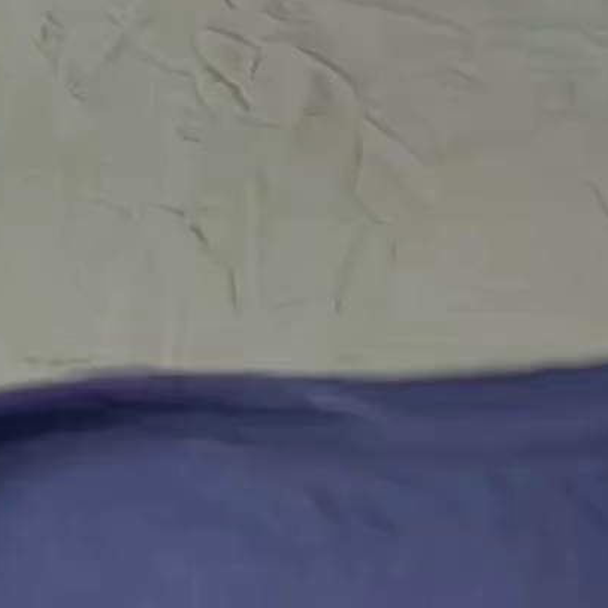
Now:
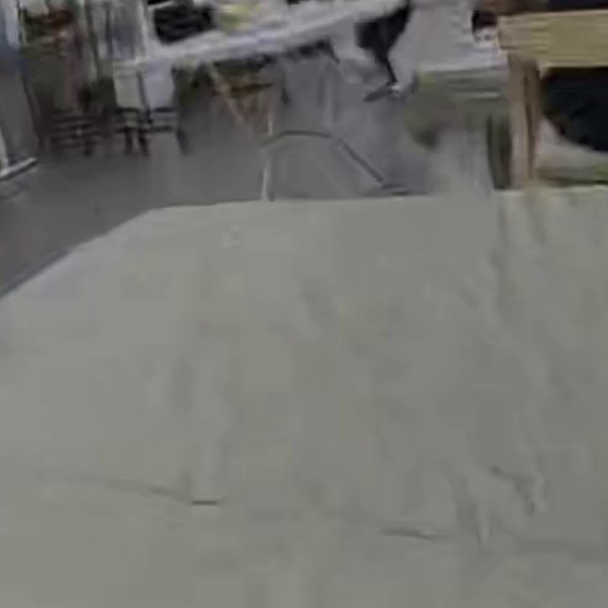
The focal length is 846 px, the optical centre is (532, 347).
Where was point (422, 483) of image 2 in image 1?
[96, 269]
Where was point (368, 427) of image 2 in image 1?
[56, 194]
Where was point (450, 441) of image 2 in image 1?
[148, 199]
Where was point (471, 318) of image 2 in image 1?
[224, 21]
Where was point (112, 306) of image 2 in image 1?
out of view
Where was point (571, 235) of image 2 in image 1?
out of view
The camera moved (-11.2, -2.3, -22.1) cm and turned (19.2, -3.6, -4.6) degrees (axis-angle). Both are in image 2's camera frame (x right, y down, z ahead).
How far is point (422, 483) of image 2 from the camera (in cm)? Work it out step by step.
Match in image 1: (96, 269)
Lens distortion: too large to triangulate
Estimated depth ≈ 61.0 cm
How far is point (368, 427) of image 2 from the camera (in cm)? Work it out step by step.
Match in image 1: (56, 194)
Lens distortion: too large to triangulate
Estimated depth ≈ 68.4 cm
